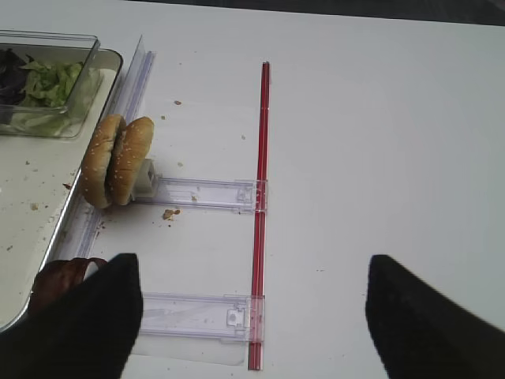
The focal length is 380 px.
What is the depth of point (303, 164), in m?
0.442
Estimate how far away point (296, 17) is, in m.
0.624
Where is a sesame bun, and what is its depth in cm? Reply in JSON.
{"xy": [132, 146], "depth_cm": 34.0}
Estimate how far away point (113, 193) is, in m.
0.347
